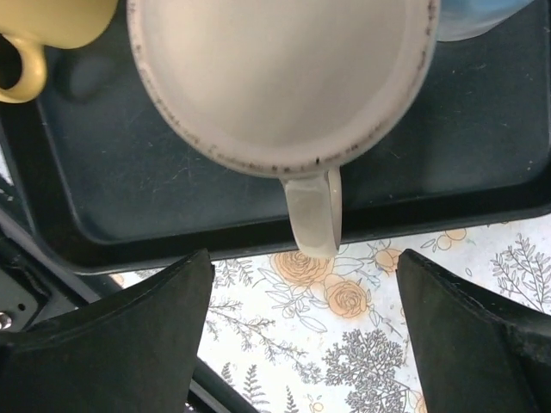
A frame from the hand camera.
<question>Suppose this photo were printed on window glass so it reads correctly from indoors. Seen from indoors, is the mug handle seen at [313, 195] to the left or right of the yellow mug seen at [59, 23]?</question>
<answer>Right.</answer>
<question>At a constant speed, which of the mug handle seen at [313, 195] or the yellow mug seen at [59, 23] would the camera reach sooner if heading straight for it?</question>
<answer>The mug handle.</answer>
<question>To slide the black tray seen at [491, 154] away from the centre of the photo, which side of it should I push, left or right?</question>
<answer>Left.</answer>
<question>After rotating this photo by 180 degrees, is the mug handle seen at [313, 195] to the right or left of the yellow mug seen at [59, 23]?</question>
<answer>Left.</answer>
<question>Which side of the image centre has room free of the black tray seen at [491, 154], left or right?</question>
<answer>Left.</answer>
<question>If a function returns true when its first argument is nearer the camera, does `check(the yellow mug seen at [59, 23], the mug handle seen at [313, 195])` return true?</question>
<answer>No.</answer>
